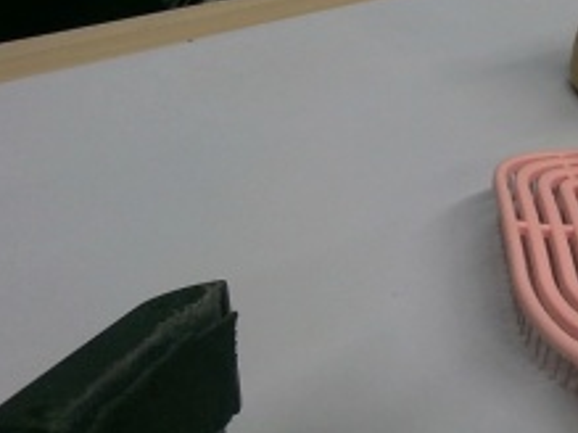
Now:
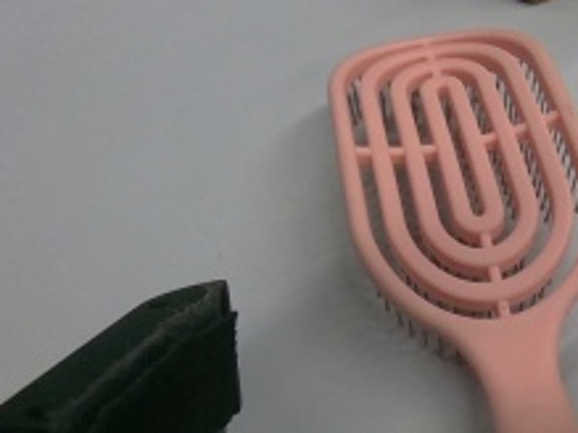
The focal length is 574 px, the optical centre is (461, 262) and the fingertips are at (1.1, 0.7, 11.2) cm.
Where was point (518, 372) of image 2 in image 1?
out of view
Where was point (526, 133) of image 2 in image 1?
out of view
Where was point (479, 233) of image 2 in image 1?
out of view
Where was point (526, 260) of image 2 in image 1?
out of view
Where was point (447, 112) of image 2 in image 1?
out of view
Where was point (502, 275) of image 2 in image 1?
out of view
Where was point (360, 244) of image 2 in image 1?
[519, 288]
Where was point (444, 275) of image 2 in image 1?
out of view
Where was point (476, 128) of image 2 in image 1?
out of view
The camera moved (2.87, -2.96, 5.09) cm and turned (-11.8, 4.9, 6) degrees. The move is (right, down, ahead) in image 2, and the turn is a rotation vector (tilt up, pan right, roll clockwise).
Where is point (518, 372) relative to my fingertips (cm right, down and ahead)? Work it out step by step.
Same point in image 1: out of view, so can't triangulate
Depth by eye ≈ 14.5 cm
Right of the camera = (x - centre x) · depth / focal length = (518 - 461) · 14.5 / 574 = 1.4 cm
Down from the camera = (y - centre y) · depth / focal length = (372 - 262) · 14.5 / 574 = 2.8 cm
From the fingertips = (right, down, depth) - fingertips = (1.4, 2.8, 14.5) - (1.1, 0.7, 11.2) = (0.3, 2.1, 3.3) cm
Would the fingertips close on that exact spot? no
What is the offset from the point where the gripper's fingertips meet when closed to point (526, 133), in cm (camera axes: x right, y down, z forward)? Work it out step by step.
Same point in image 1: out of view, so can't triangulate
Depth by eye ≈ 17.1 cm
Right of the camera = (x - centre x) · depth / focal length = (526 - 461) · 17.1 / 574 = 1.9 cm
Down from the camera = (y - centre y) · depth / focal length = (133 - 262) · 17.1 / 574 = -3.8 cm
From the fingertips = (right, down, depth) - fingertips = (1.9, -3.8, 17.1) - (1.1, 0.7, 11.2) = (0.8, -4.5, 5.9) cm
Would the fingertips close on that exact spot? no
